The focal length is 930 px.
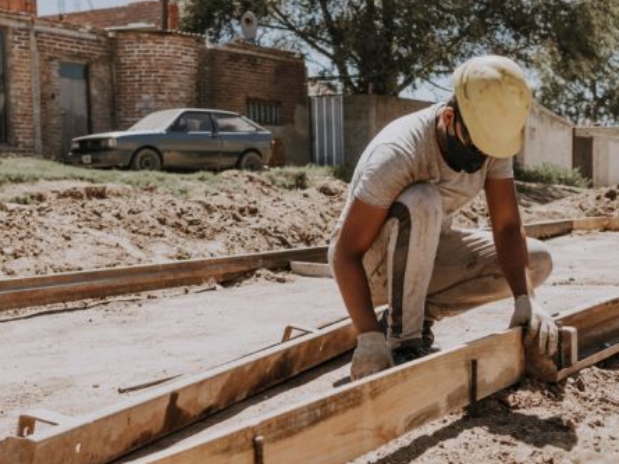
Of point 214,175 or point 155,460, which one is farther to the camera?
point 214,175

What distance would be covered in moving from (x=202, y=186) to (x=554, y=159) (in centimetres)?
1941

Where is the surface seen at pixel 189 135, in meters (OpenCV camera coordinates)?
(-2.13, -1.72, 16.86)

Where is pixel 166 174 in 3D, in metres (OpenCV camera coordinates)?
(-2.16, -0.87, 14.25)

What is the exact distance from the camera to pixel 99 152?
52.9 ft

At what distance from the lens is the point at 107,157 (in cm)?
1610

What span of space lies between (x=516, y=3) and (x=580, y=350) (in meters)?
19.2

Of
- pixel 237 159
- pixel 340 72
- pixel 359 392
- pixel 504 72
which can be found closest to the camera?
pixel 359 392

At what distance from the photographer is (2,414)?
14.5ft

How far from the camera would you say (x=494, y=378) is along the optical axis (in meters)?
3.92

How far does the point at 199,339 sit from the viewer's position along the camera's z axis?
622cm

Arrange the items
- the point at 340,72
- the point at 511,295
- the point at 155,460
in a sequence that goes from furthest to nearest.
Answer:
the point at 340,72, the point at 511,295, the point at 155,460

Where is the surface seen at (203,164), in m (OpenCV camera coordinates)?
(-1.90, -1.21, 16.99)

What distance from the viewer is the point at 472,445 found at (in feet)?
11.5

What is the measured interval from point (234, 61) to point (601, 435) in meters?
19.4

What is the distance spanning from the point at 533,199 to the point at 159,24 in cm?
1160

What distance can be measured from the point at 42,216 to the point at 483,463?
7899mm

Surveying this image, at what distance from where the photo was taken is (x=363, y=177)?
3943 millimetres

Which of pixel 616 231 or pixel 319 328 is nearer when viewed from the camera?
pixel 319 328

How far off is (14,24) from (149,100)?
2.96 m

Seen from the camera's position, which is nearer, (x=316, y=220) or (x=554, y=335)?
(x=554, y=335)

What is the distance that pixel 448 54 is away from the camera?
2271 cm

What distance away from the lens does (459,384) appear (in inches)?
145
